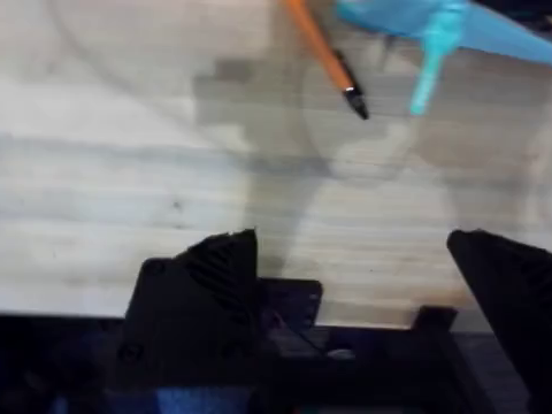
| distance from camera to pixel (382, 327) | 52.6 cm |
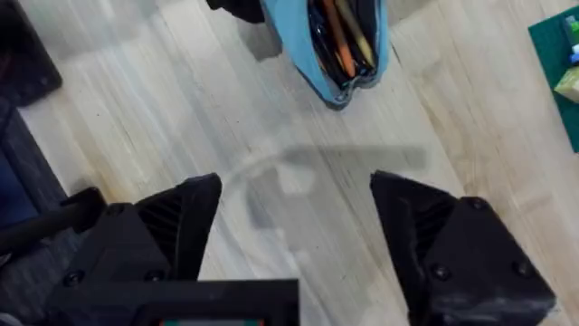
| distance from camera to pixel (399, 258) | 12.4 cm |
